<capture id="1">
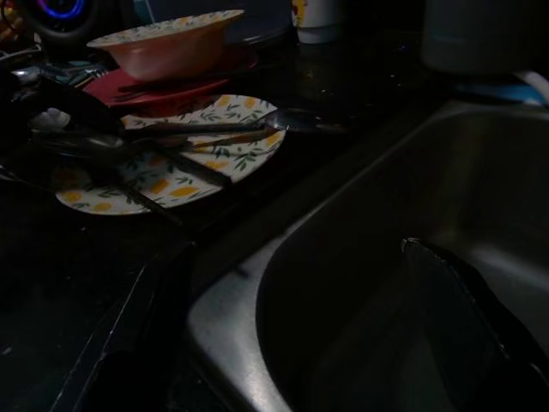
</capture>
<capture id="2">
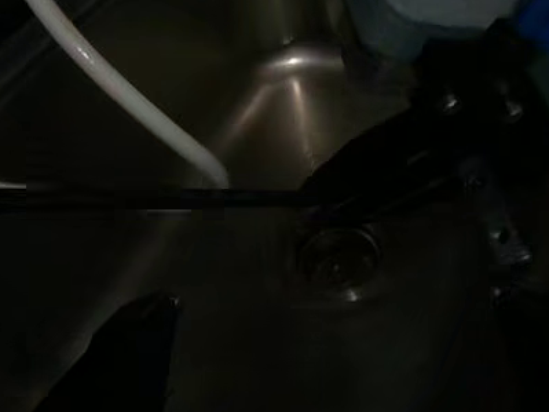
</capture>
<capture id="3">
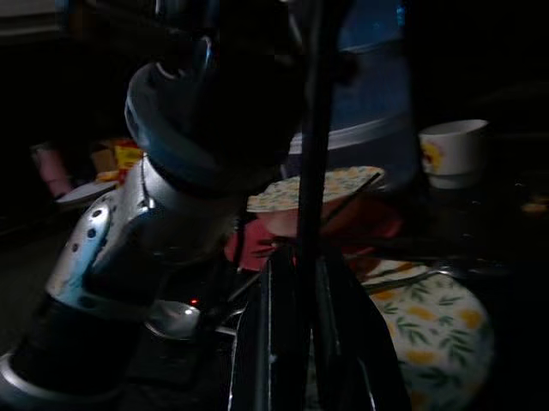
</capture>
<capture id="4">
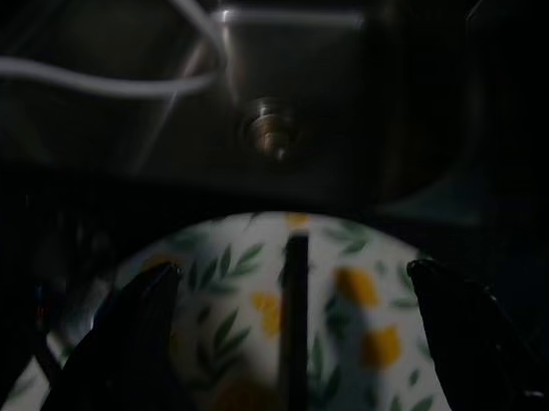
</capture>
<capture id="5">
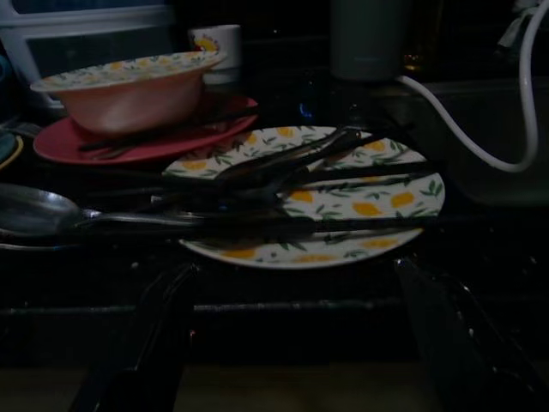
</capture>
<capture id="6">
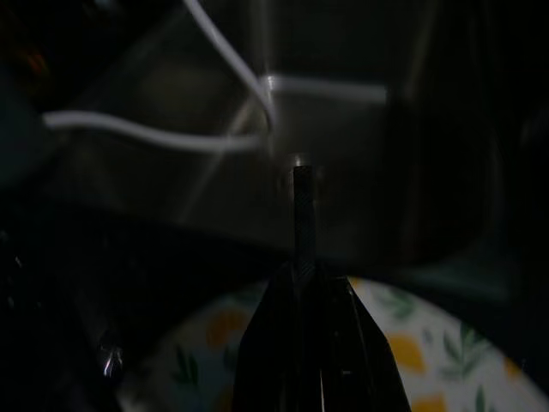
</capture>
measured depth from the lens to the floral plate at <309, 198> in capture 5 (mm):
225
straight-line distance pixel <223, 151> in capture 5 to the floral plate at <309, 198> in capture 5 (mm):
108
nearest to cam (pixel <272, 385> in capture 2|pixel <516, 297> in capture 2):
pixel <516, 297> in capture 2
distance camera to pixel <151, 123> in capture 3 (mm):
140
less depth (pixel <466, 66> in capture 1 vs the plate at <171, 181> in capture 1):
plate at <171, 181> in capture 1
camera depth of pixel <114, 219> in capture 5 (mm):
195
